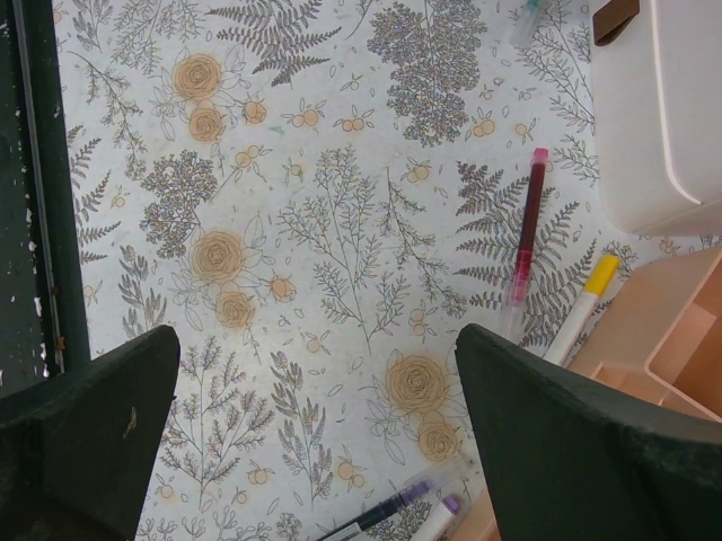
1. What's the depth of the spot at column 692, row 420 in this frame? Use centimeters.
8.1 centimeters from the camera.
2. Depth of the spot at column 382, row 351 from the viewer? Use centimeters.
It's roughly 34.9 centimeters from the lens.
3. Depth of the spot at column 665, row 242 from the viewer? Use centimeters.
It's about 35.9 centimeters away.
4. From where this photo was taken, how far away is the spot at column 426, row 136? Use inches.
Approximately 14.6 inches.
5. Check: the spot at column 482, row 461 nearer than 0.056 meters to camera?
No.
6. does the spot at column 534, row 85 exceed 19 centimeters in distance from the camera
Yes.
